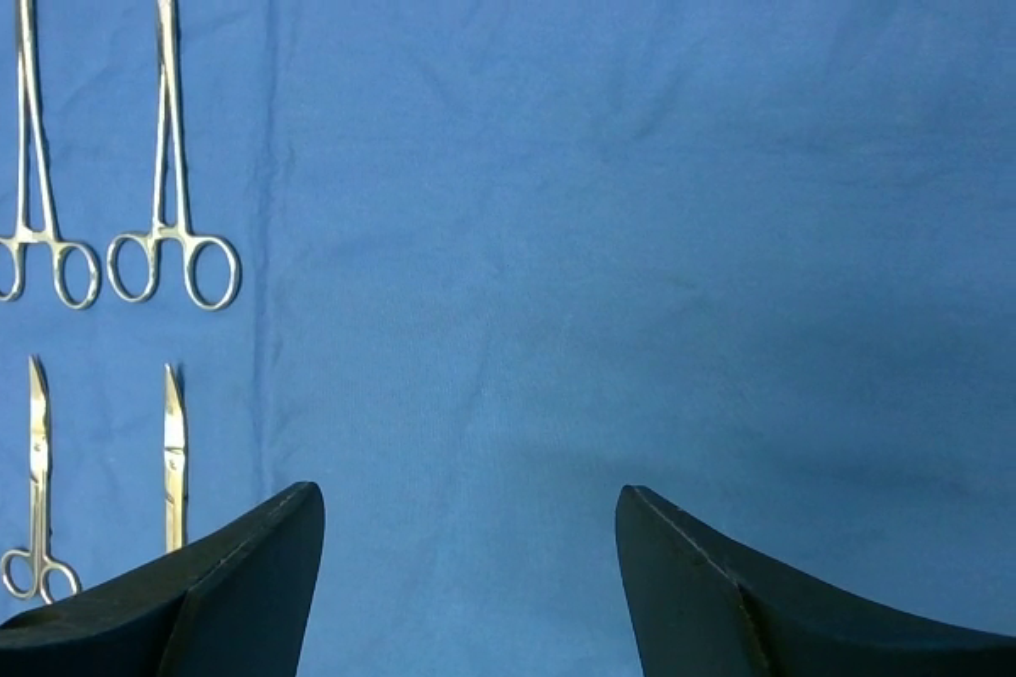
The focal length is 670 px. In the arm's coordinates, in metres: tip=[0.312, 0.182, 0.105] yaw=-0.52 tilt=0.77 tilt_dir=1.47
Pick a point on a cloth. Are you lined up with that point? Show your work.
Cloth: at (572, 250)
Where the gripper would land if lowered straight down: (561, 411)
Gap right in the picture ≈ 0.002 m
Gap up in the picture ≈ 0.057 m
Picture right, in the arm's axes = (cos(yaw), sin(yaw)) = (cos(-0.52), sin(-0.52)) = (0.868, -0.497)
Picture up, in the arm's axes = (-sin(yaw), cos(yaw)) = (0.497, 0.868)
Move = gap right * picture right + gap up * picture up = 0.002 * (0.868, -0.497) + 0.057 * (0.497, 0.868) = (0.030, 0.048) m
New position = tip + move = (0.312, 0.182) + (0.030, 0.048) = (0.342, 0.230) m
Length of the move = sqrt(0.030^2 + 0.048^2) = 0.057 m
Lined up (within 0.02 m)? 0.057 >= 0.02, so no
